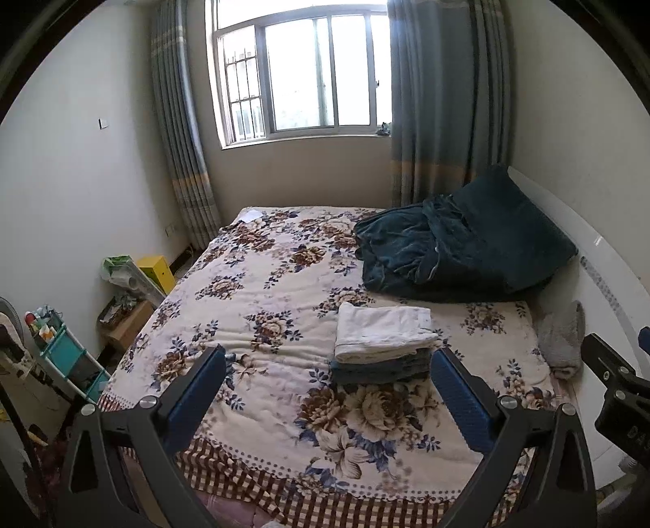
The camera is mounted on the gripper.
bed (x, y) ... (252, 284)
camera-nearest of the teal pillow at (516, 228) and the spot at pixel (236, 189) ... The teal pillow at (516, 228).
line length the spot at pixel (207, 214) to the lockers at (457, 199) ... Not in the image.
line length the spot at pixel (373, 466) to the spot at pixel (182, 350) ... 79.1 cm.
